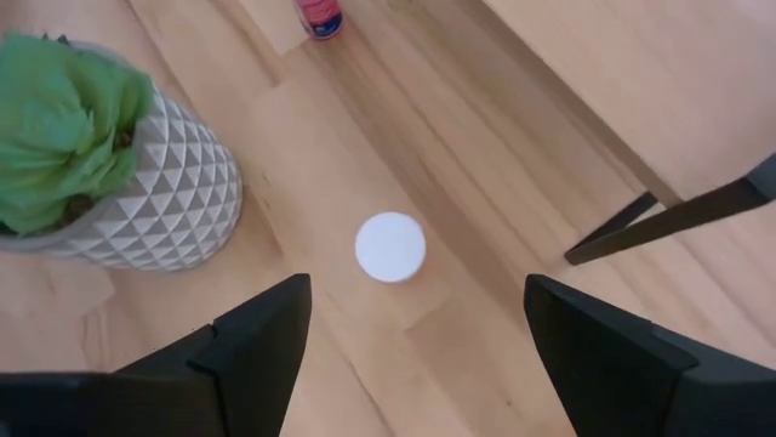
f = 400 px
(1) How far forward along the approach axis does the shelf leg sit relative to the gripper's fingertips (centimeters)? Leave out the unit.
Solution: 5.9
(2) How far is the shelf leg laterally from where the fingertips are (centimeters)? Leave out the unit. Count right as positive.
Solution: 11.0
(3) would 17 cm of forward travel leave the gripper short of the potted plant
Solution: nope
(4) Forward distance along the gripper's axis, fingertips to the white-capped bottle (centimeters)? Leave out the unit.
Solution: 13.2
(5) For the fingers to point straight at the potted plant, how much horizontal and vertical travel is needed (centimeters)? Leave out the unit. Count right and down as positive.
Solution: [-14.9, -1.1]
